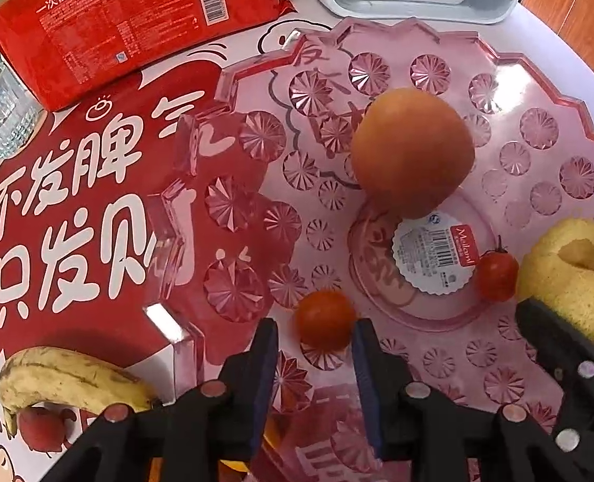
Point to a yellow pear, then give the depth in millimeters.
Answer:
[581, 276], 94 millimeters

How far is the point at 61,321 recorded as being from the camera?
0.180m

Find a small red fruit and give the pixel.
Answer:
(41, 428)

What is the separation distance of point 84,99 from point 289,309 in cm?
31.7

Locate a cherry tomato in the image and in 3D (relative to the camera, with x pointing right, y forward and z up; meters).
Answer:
(497, 276), at (0.108, 0.150, -0.019)

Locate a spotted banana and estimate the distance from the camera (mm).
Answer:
[65,381], 134 mm

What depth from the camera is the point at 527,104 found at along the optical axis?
0.165 meters

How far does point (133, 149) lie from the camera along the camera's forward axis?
23.1cm

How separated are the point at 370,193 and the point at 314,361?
8.7 centimetres

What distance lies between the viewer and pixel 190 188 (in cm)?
13.5

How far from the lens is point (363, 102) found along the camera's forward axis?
19.0cm

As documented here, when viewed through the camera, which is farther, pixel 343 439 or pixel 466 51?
pixel 466 51

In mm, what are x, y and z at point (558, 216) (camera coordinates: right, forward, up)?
(168, 158, 17)

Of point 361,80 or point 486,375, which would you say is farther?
point 361,80

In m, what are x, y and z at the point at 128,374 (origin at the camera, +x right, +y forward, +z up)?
(-0.093, 0.150, -0.073)

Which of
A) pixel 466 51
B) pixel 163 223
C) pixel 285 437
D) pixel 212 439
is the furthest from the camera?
pixel 466 51

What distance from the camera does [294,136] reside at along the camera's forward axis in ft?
0.586

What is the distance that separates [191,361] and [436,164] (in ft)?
0.449

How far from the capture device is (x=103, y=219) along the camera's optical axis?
20.8cm

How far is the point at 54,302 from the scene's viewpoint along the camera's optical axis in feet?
0.610

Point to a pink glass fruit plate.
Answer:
(591, 144)

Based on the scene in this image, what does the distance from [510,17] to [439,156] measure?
1.285 feet

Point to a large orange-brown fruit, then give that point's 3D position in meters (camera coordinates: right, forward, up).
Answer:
[412, 152], at (0.054, 0.142, 0.042)
